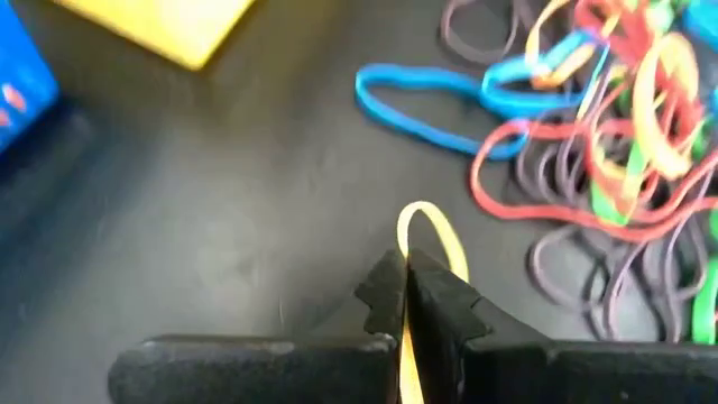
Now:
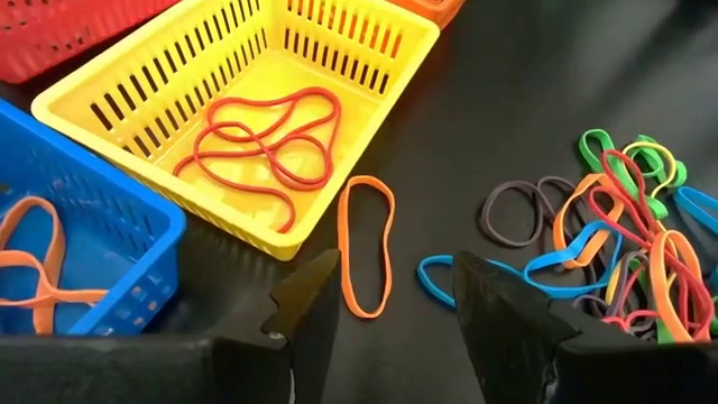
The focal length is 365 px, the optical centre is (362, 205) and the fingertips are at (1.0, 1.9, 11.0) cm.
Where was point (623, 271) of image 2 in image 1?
[600, 90]
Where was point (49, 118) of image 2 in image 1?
out of view
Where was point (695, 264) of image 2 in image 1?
[691, 78]
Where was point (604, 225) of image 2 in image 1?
[589, 39]
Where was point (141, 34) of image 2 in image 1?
out of view
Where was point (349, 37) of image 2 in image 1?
out of view
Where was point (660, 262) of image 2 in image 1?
[648, 81]
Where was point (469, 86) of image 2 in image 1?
out of view
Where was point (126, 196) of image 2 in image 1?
out of view
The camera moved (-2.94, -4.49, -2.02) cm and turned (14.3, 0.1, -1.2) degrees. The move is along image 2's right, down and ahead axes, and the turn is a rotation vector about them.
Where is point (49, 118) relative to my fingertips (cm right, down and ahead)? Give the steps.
In image 1: out of view, so can't triangulate
Estimated depth ≈ 13.0 cm
Right of the camera ≈ -11.3 cm
Down from the camera ≈ -3.2 cm
Offset = (right, down, depth) - fingertips = (-11.3, -3.2, 13.0) - (1.0, 1.9, 11.0) = (-12.3, -5.1, 2.0) cm
Between the fingers? no
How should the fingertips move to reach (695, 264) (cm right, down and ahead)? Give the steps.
In image 1: (691, 78)
Lens distortion: small
Corrected for the turn = (691, 78) rotated by (-14.3, -0.1, 1.2) degrees = (675, 180)
Disparity in y = 180 - 264 = -84 px
Pixels from centre = 180 - 205 = -25 px
Depth = (focal length × move down - pixels from centre × move ahead) / disparity = (365 × (-4.49) - (-25) × (-2.02)) / (-84) = (-1638.85 - 50.5) / (-84) = -1689.35 / (-84) = 20.1 cm
Right of the camera ≈ 18.6 cm
Down from the camera ≈ 3.3 cm
Offset = (right, down, depth) - fingertips = (18.6, 3.3, 20.1) - (1.0, 1.9, 11.0) = (17.6, 1.4, 9.1) cm
Between the fingers? no
